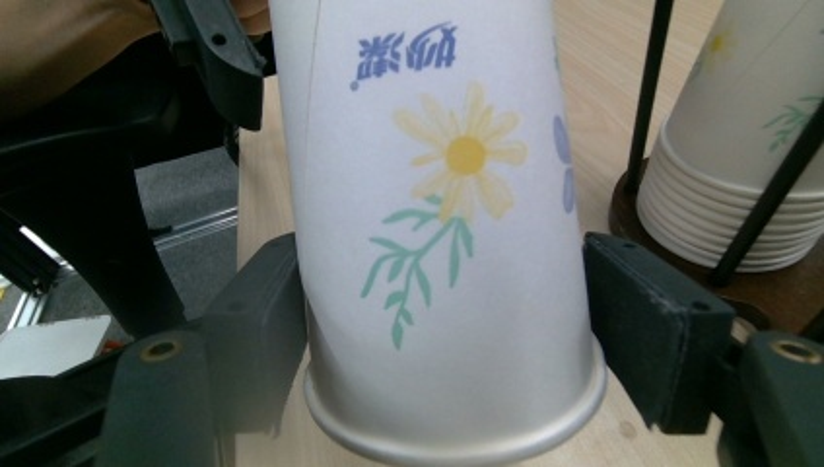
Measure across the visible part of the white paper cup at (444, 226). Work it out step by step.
Physical size ~ 4.2 cm
Opposite edges: (298, 240), (573, 215)
Size in the image = sqrt((573 - 298)**2 + (240 - 215)**2) = 276 px
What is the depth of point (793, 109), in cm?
13.5
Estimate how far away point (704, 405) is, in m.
0.061
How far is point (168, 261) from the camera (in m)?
1.282
